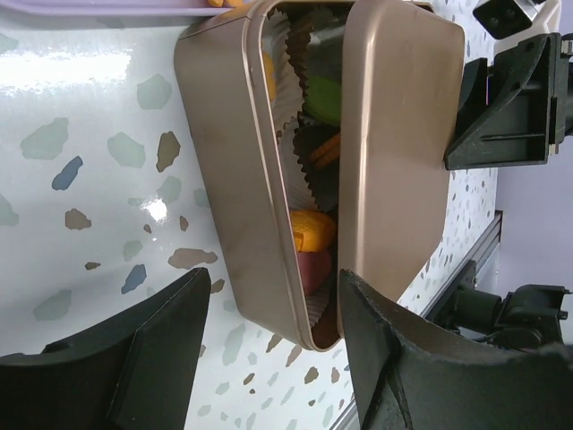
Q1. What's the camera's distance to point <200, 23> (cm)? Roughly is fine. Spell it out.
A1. seventeen centimetres

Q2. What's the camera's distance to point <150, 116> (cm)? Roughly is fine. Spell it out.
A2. seventeen centimetres

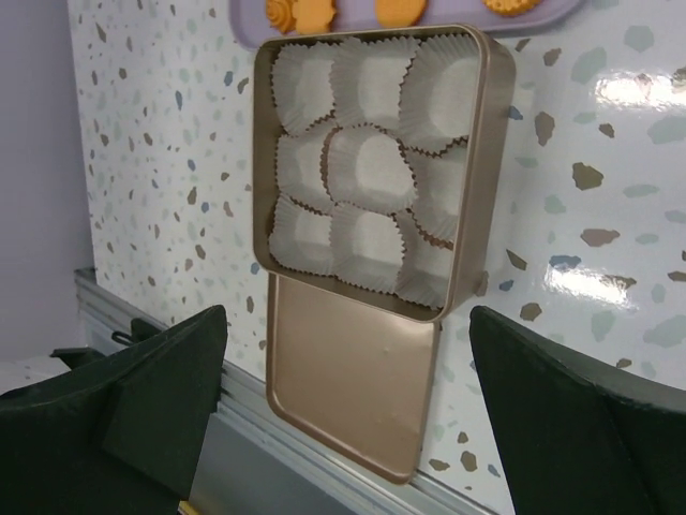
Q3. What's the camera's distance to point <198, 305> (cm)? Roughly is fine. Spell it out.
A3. fifty-four centimetres

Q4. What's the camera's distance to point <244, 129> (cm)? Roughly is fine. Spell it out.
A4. forty-two centimetres

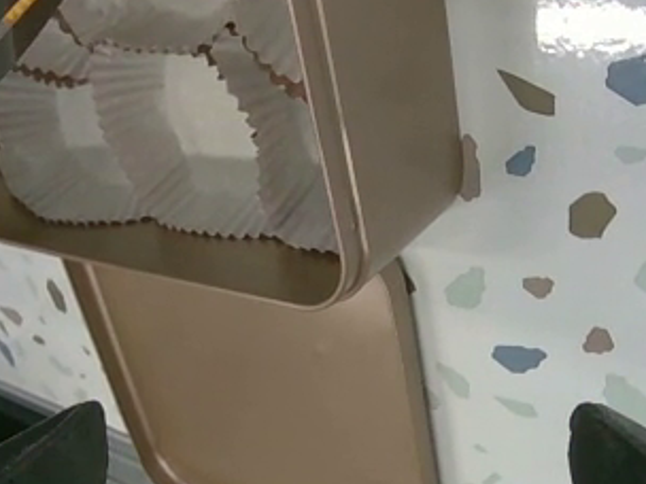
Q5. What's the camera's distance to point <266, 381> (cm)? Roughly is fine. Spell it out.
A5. thirty-six centimetres

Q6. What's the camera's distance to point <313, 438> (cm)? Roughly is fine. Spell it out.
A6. thirty-six centimetres

